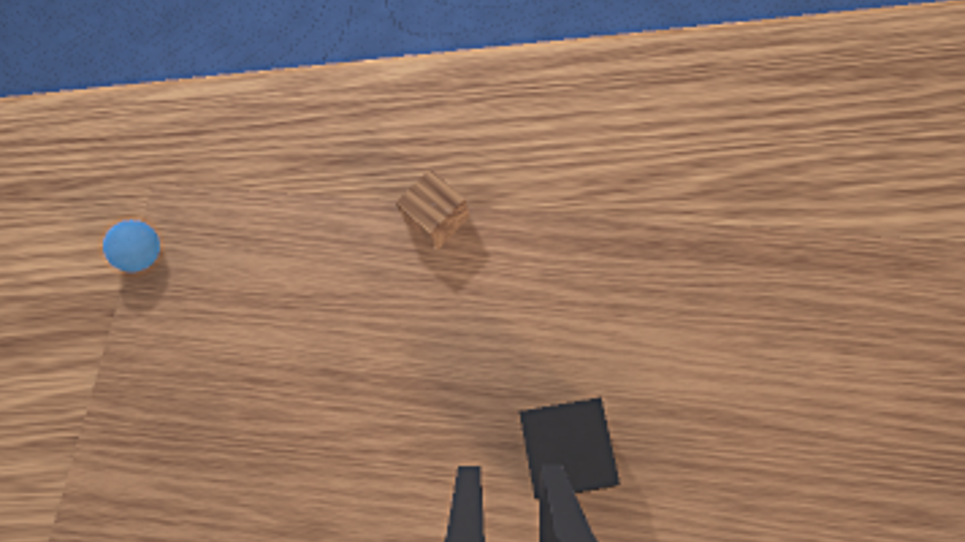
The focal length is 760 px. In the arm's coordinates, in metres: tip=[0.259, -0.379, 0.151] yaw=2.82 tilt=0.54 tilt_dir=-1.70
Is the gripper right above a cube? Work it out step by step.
Cube: at (570, 445)
Spot straight below the gripper: (536, 511)
Offset right in the picture ≈ 0.018 m
Offset up in the picture ≈ 0.029 m
Picture right, in the arm's axes = (cos(yaw), sin(yaw)) = (cos(2.82), sin(2.82)) = (-0.949, 0.316)
Picture up, in the arm's axes = (-sin(yaw), cos(yaw)) = (-0.316, -0.949)
Move = offset right · picture right + offset up · picture up = 0.018 · (-0.949, 0.316) + 0.029 · (-0.316, -0.949) = (-0.026, -0.022) m
Goal = tip + move = (0.259, -0.379) + (-0.026, -0.022) = (0.233, -0.401) m
Length of the move = √((-0.026)² + (-0.022)²) = 0.034 m
Lined up (within 0.02 m)? 0.034 ≥ 0.02, so no
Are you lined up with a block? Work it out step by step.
Block: at (432, 210)
Spot straight below the gripper: (536, 511)
Offset right in the picture ≈ -0.052 m
Offset up in the picture ≈ 0.158 m
Picture right, in the arm's axes = (cos(yaw), sin(yaw)) = (cos(2.82), sin(2.82)) = (-0.949, 0.316)
Picture up, in the arm's axes = (-sin(yaw), cos(yaw)) = (-0.316, -0.949)
Move = offset right · picture right + offset up · picture up = -0.052 · (-0.949, 0.316) + 0.158 · (-0.316, -0.949) = (-0.001, -0.166) m
Goal = tip + move = (0.259, -0.379) + (-0.001, -0.166) = (0.258, -0.545) m
Length of the move = √((-0.001)² + (-0.166)²) = 0.166 m
Lined up (within 0.02 m)? 0.166 ≥ 0.02, so no
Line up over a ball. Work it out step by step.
Ball: at (131, 245)
Spot straight below the gripper: (536, 511)
Offset right in the picture ≈ -0.225 m
Offset up in the picture ≈ 0.145 m
Picture right, in the arm's axes = (cos(yaw), sin(yaw)) = (cos(2.82), sin(2.82)) = (-0.949, 0.316)
Picture up, in the arm's axes = (-sin(yaw), cos(yaw)) = (-0.316, -0.949)
Move = offset right · picture right + offset up · picture up = -0.225 · (-0.949, 0.316) + 0.145 · (-0.316, -0.949) = (0.168, -0.209) m
Goal = tip + move = (0.259, -0.379) + (0.168, -0.209) = (0.427, -0.588) m
Length of the move = √(0.168² + (-0.209)²) = 0.268 m
Lined up already (within 0.02 m)? 0.268 ≥ 0.02, so no
